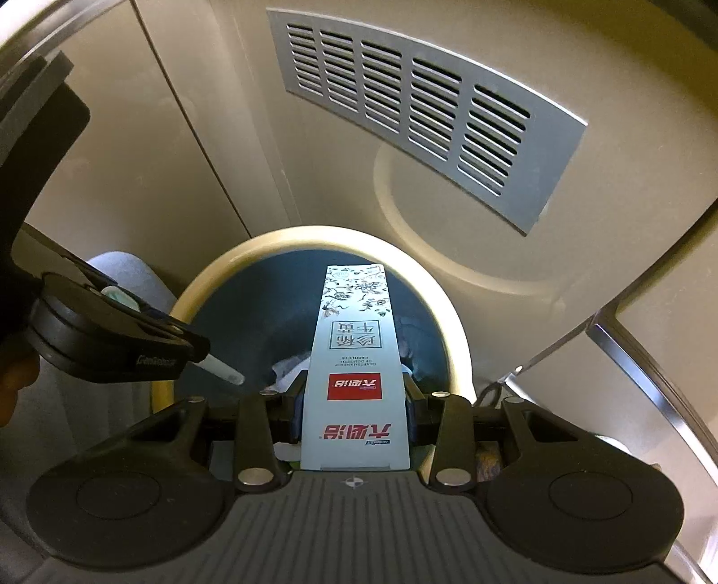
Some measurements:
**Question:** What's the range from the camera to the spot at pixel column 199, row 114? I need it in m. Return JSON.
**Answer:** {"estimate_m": 0.302}

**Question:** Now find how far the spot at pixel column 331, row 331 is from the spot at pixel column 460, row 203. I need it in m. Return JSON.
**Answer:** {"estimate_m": 0.125}

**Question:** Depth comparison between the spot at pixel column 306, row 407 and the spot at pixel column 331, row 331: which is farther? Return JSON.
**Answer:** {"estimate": "spot at pixel column 331, row 331"}

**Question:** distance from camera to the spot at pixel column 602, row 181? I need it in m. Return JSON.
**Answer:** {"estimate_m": 0.113}

